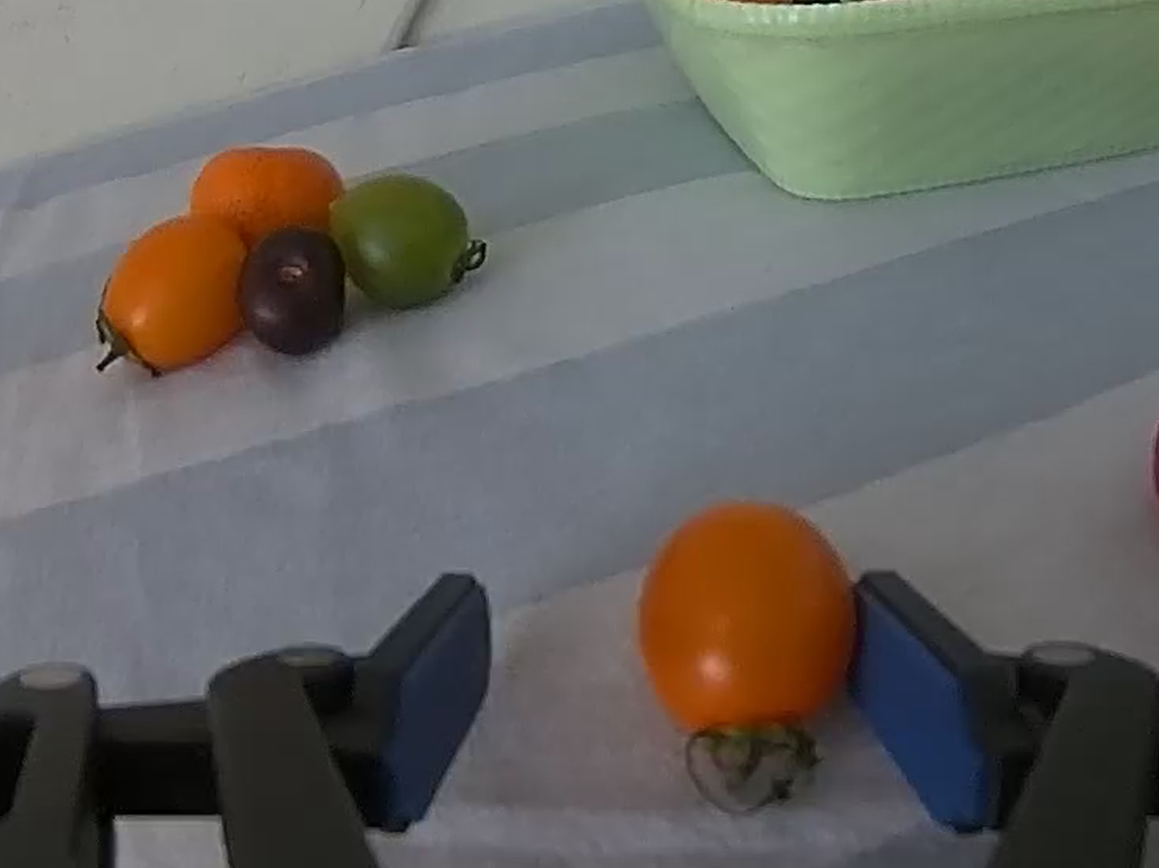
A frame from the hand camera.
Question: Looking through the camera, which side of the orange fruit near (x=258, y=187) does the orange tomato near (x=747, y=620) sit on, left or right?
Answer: right

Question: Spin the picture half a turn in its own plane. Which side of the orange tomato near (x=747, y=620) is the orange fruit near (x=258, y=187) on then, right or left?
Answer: right

